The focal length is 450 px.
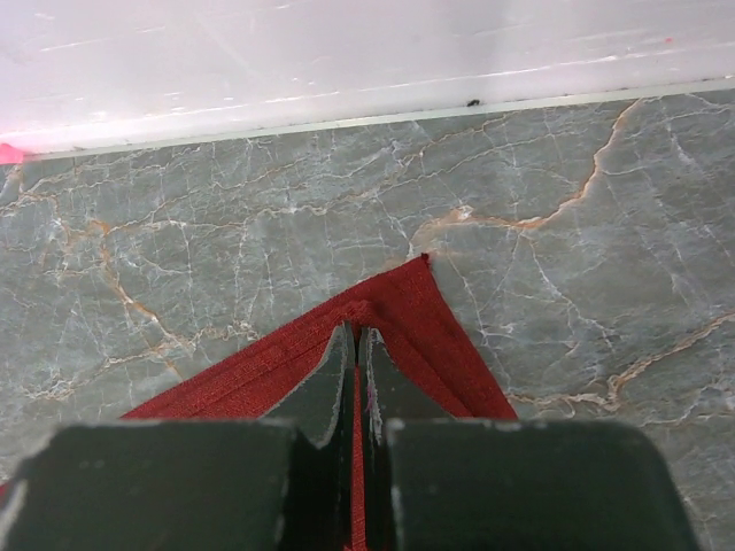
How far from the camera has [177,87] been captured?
7.97 inches

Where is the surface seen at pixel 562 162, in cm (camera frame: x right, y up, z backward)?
(7.5, 4.3, -17.0)

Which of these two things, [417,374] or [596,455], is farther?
[417,374]

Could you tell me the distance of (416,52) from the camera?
173mm

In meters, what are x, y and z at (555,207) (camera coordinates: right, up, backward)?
(0.071, 0.026, -0.167)

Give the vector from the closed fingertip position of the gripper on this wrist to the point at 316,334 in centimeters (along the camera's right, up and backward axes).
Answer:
(-1.7, -0.2, -2.8)

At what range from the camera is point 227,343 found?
0.621 feet

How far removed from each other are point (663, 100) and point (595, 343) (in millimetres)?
95

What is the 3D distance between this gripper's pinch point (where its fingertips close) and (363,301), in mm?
27

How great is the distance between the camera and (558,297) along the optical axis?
0.159 meters

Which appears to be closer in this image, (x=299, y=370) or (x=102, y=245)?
(x=299, y=370)

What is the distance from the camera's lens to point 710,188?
6.08 inches

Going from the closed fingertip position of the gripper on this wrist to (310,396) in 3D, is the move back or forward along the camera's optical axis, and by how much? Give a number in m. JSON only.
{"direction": "back", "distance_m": 0.059}

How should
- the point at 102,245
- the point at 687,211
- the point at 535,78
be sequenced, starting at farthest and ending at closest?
the point at 102,245, the point at 535,78, the point at 687,211

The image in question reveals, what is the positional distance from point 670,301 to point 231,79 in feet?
0.632

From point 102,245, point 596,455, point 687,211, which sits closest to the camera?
point 596,455

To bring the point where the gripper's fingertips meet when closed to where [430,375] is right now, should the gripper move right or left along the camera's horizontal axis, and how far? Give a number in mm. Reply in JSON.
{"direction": "right", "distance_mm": 25}

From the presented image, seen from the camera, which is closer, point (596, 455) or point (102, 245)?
point (596, 455)

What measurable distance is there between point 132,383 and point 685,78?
10.02 inches

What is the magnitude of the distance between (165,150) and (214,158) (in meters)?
0.029

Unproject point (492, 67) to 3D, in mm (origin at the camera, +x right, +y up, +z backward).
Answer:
(51, 84, -179)

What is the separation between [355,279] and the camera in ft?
0.593

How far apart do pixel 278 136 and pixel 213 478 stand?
19.4 centimetres

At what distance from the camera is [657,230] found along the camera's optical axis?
15.6cm

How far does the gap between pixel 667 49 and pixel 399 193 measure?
11.2cm

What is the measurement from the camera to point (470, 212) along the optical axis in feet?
0.573

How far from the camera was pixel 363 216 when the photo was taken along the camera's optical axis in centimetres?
18.6
